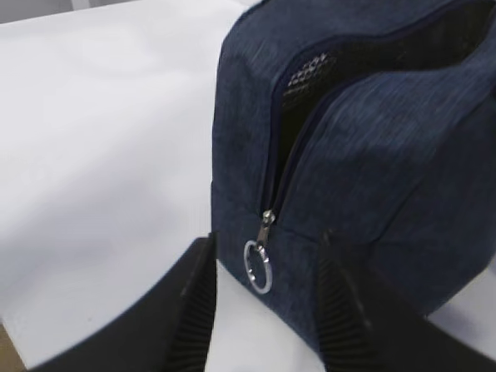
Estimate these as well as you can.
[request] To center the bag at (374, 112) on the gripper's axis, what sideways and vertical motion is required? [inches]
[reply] right: 2 inches, up: 1 inch
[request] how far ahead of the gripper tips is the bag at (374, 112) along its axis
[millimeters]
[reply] 62 millimeters
